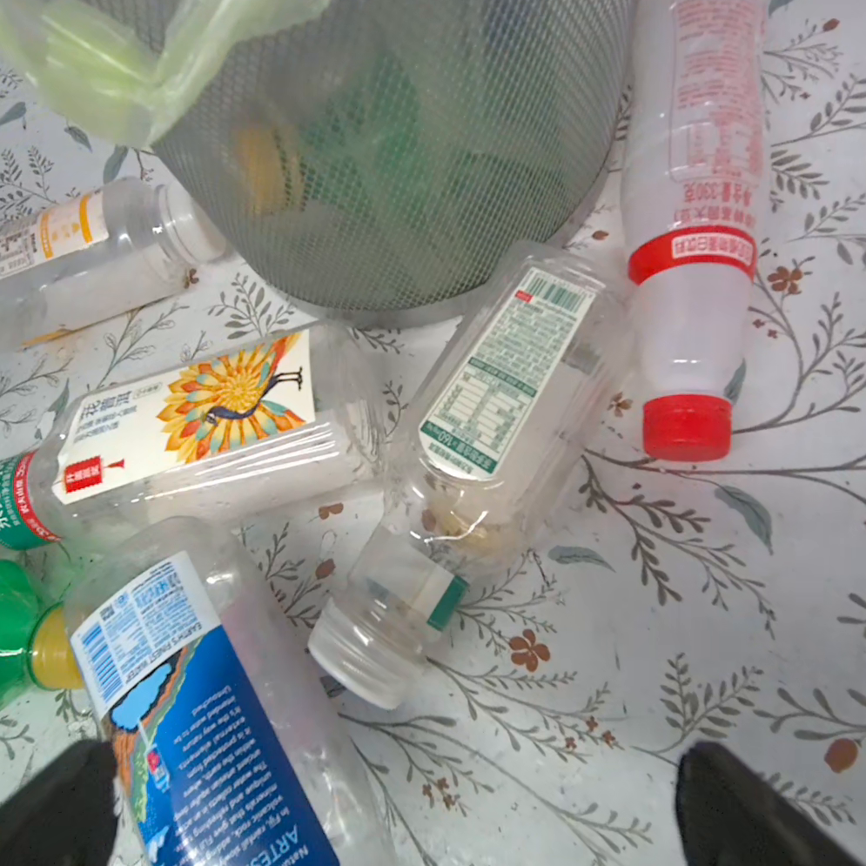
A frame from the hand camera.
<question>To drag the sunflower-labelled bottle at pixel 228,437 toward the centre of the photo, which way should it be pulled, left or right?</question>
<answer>Right</answer>
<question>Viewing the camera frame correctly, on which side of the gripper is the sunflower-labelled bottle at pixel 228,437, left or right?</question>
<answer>Left</answer>
